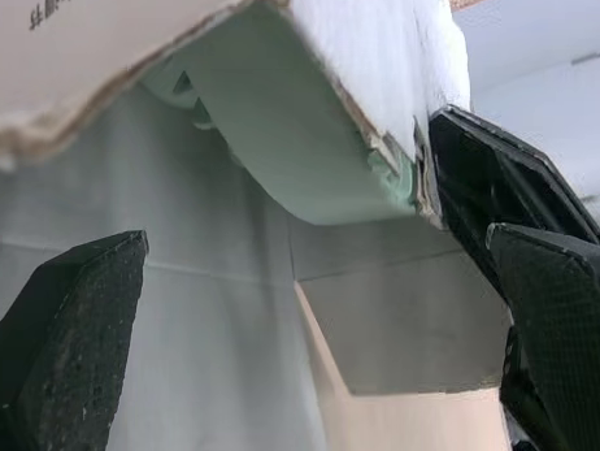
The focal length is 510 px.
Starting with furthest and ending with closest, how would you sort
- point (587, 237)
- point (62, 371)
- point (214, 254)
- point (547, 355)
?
point (214, 254), point (587, 237), point (547, 355), point (62, 371)

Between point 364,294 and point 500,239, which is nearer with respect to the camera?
point 500,239

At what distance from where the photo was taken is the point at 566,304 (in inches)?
3.03

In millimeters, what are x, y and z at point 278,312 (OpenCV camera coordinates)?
(-9, 34, 207)

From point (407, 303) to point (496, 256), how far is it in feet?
0.34

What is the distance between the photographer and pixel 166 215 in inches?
6.16

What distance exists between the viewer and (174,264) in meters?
0.16

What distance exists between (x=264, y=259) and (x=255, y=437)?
2.56 inches

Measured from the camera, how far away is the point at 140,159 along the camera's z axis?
15.0 cm

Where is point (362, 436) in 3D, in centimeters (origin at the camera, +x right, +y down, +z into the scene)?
(3.0, 10.1, 25.2)

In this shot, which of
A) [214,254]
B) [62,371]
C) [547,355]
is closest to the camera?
[62,371]

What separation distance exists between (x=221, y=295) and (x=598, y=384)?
124mm

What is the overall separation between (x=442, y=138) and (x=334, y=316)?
111 mm

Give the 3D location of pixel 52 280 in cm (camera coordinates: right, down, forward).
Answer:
(-3.4, 0.8, 7.1)

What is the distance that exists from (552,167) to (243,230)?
107 mm

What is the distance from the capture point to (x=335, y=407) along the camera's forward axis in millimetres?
234

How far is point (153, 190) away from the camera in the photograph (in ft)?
0.50

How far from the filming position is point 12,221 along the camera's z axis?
0.11 meters

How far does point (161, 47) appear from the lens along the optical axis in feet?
0.18

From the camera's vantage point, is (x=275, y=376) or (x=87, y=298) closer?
(x=87, y=298)

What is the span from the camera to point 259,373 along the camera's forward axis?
18.6 centimetres

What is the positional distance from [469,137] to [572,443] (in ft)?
0.26

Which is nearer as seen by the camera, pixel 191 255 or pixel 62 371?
pixel 62 371
